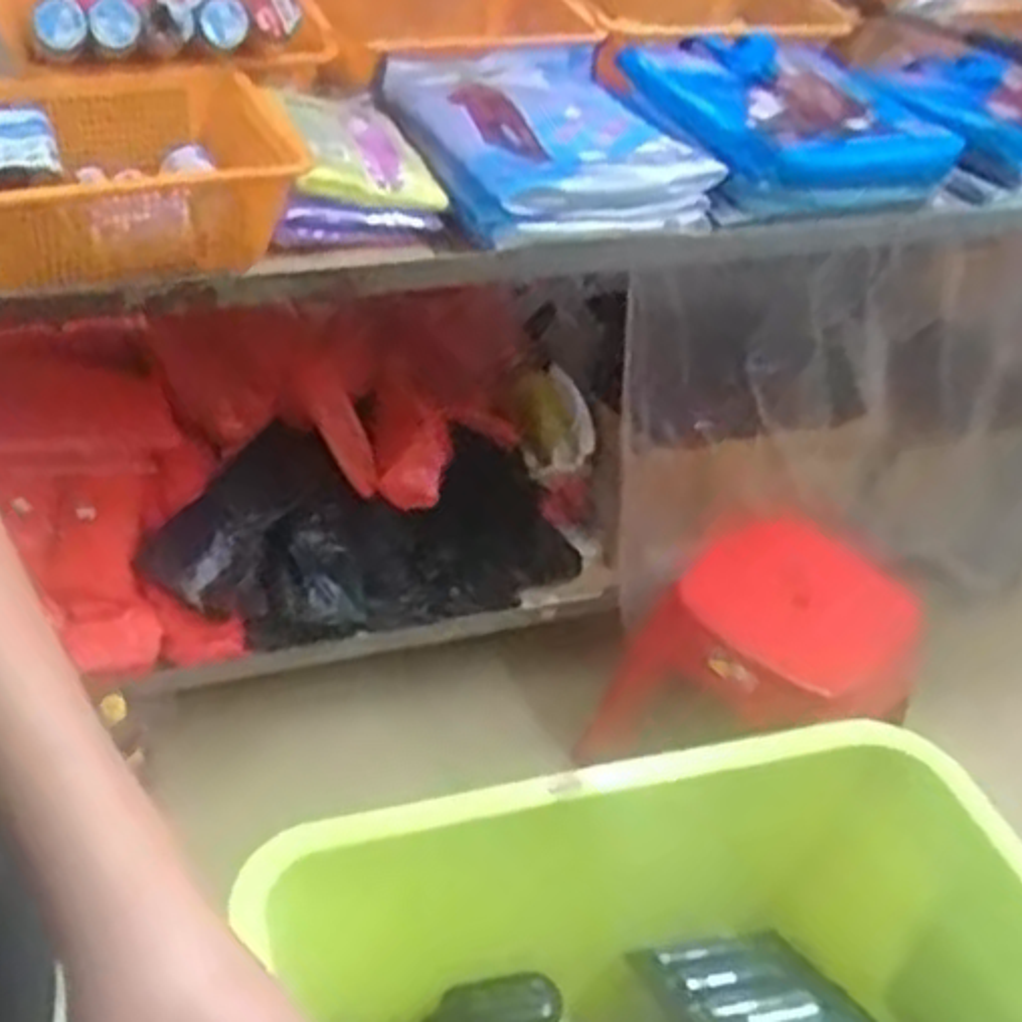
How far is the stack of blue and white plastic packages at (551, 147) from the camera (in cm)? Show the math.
Endpoints: (378, 79), (725, 175)
Actual span ≈ 40.7 cm
Span in pixels = √((725 − 378)² + (175 − 79)²) = 360 px
Focal length ≈ 1270 px
Depth = focal length × actual span / span in pixels = 1270 × 40.7 / 360 = 143.6 cm
